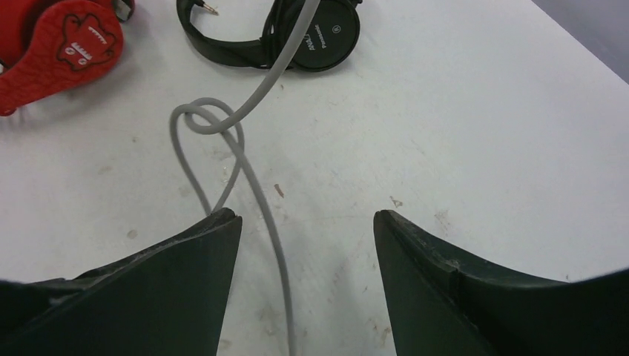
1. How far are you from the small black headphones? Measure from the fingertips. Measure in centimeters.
17.5 cm
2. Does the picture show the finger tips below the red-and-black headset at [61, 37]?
yes
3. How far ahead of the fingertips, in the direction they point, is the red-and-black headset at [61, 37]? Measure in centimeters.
13.1 cm
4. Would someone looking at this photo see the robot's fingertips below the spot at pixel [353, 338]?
no
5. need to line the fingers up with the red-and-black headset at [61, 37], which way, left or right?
left
